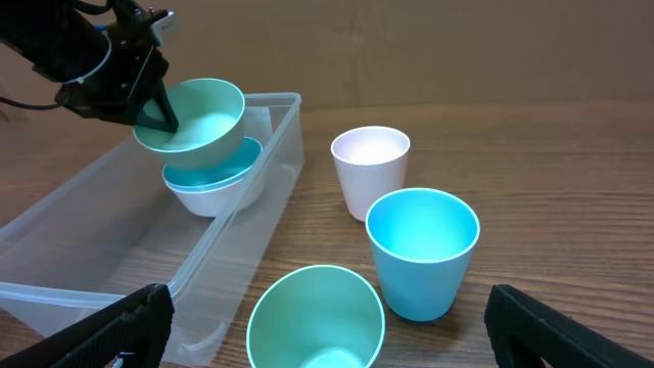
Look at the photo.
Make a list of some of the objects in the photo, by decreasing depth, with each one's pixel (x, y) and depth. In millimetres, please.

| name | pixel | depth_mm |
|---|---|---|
| blue bowl | [236, 167] | 406 |
| white bowl | [208, 202] | 366 |
| light pink cup | [371, 163] | 365 |
| clear plastic bin | [114, 229] | 356 |
| blue cup | [423, 241] | 274 |
| green cup | [322, 316] | 225 |

